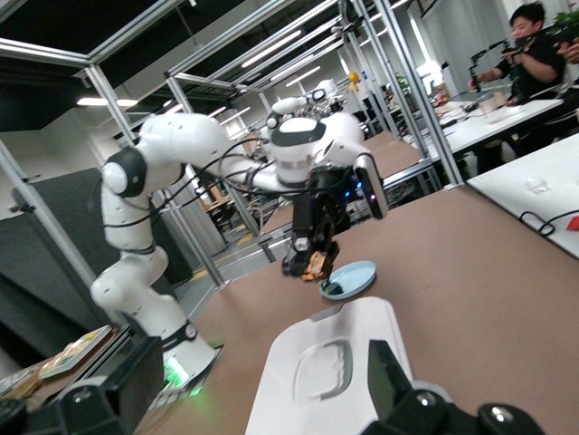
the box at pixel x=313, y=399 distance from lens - 17.3 in.
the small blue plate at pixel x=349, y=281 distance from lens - 42.3 in.
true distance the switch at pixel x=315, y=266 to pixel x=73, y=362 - 53.6 in.
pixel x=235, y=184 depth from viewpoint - 29.5 in.
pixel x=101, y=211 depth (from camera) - 32.5 in.
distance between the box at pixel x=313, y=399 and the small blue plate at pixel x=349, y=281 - 25.7 in.
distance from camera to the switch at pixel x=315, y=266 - 24.4 in.
